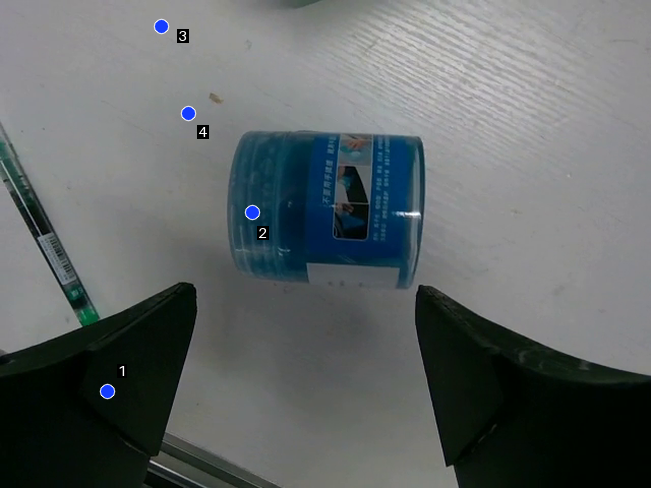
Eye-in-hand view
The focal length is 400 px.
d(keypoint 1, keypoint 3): 17.1 cm
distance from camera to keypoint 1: 8.9 cm
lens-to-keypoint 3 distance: 18.8 cm
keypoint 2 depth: 14.4 cm
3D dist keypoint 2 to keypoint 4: 8.7 cm
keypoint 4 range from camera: 19.8 cm
